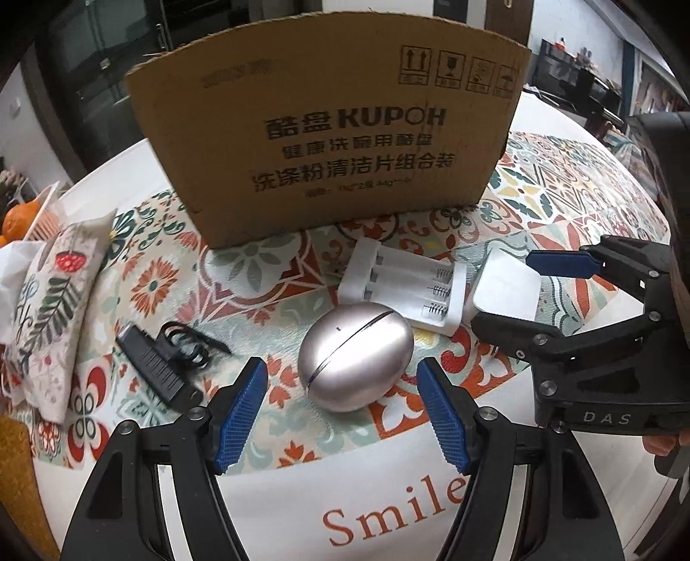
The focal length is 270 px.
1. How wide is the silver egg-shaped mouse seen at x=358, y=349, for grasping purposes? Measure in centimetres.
About 6.0 cm.
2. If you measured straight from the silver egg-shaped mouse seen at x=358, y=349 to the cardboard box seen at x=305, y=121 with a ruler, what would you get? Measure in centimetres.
Estimated: 11.8 cm.
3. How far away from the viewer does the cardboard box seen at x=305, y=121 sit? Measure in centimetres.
That's 11.6 cm.
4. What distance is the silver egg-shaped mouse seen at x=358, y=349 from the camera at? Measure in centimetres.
That's 12.2 cm.
